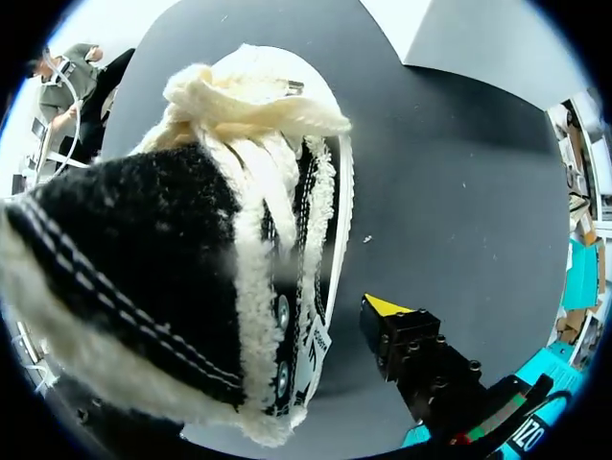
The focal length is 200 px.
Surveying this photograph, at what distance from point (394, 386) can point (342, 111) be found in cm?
22.5

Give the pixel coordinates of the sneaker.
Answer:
(190,249)

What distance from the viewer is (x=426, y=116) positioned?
0.115 meters

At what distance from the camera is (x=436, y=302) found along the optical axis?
0.120 meters

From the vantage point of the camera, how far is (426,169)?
0.118 metres

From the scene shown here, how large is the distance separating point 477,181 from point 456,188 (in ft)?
0.086

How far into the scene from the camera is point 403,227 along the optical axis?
0.121m

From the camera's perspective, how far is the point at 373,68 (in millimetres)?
117

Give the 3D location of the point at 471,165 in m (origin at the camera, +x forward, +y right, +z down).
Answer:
(0.113, 0.129, -0.050)

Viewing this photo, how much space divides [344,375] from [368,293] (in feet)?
0.247

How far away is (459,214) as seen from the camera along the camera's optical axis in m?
0.116

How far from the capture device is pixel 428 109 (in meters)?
0.114

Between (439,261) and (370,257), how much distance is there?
53 mm

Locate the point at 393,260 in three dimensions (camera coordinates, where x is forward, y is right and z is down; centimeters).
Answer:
(12.2, 5.7, 2.0)

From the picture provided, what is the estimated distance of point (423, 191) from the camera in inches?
4.67
